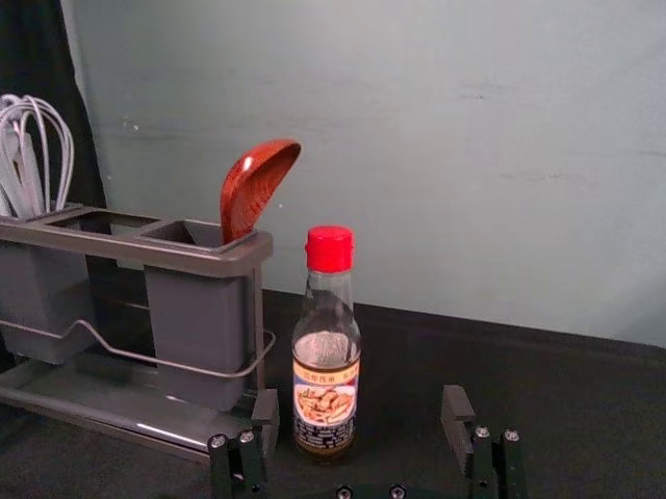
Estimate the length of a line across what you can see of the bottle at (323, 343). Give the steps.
Real size ≈ 4.3 cm
Edges: (292, 343), (359, 343)
Size in the image = 359 - 292 = 67 px
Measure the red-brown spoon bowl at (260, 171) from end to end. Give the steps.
Real size ≈ 6.1 cm
Edges: (222, 228), (278, 139)
Size in the image = √((278 - 222)² + (228 - 139)²) = 105 px
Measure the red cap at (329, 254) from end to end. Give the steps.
Real size ≈ 2.8 cm
Edges: (329, 226), (329, 272)
Size in the image = 272 - 226 = 46 px
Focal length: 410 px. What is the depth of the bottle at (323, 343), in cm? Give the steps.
Distance from the camera = focal length × real size / size in the image = 410 × 4.3 / 67 = 26.3 cm
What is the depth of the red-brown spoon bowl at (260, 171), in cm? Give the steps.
Distance from the camera = focal length × real size / size in the image = 410 × 6.1 / 105 = 23.8 cm
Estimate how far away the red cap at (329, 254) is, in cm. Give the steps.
Distance from the camera = focal length × real size / size in the image = 410 × 2.8 / 46 = 25.0 cm
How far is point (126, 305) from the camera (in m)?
0.501
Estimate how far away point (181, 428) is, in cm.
31.1
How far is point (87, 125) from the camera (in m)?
0.857
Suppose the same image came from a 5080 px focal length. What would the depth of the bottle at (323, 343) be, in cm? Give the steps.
Distance from the camera = focal length × real size / size in the image = 5080 × 4.3 / 67 = 326.0 cm
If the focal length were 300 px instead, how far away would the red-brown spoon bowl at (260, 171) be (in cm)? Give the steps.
Distance from the camera = focal length × real size / size in the image = 300 × 6.1 / 105 = 17.4 cm
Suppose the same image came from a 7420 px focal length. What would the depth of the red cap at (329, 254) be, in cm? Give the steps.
Distance from the camera = focal length × real size / size in the image = 7420 × 2.8 / 46 = 451.7 cm
